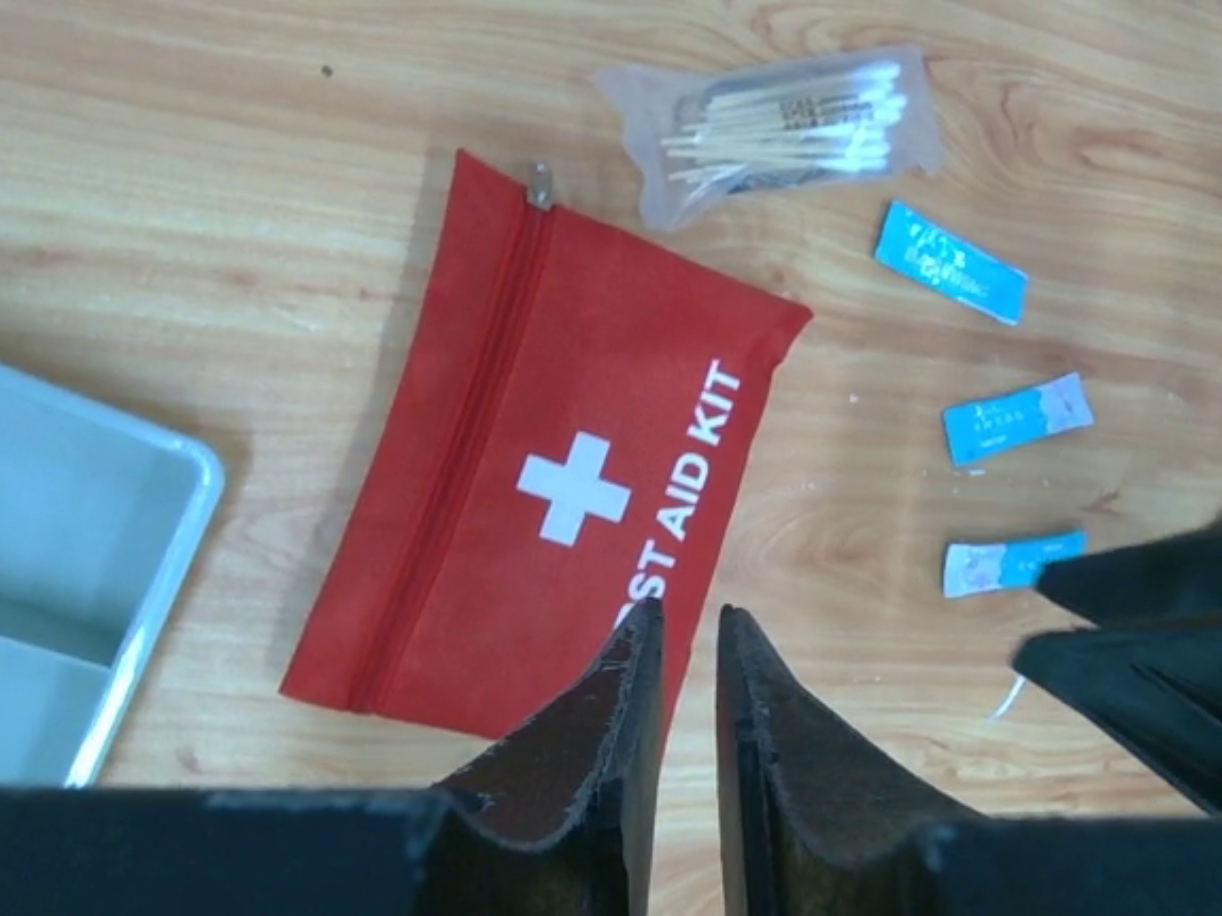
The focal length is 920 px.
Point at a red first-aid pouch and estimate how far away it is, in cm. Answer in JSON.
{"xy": [551, 483], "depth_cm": 29.7}
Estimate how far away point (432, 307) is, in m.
0.294
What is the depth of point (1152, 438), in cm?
43.6
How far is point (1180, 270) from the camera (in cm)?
42.9
